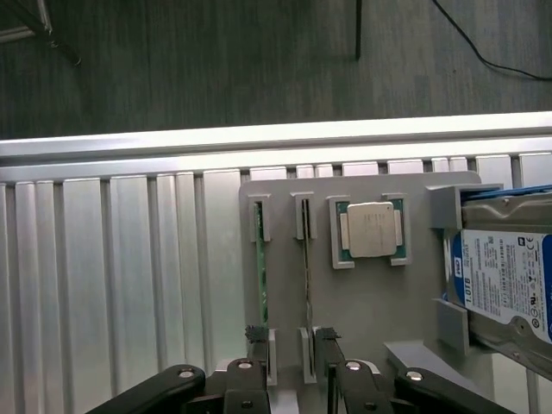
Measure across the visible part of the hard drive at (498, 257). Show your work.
Physical size ≈ 10.5 cm
Opposite edges: (498, 191), (498, 351)
Size in pixels = 351 - 191 = 160 px
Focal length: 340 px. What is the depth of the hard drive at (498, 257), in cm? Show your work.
Distance from the camera = focal length * physical size / size in pixels = 340 * 10.5 / 160 = 22.3 cm
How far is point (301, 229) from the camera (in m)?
0.261
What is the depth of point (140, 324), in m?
0.284
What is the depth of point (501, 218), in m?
0.212
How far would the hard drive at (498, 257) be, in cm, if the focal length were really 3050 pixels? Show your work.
Distance from the camera = focal length * physical size / size in pixels = 3050 * 10.5 / 160 = 200.2 cm
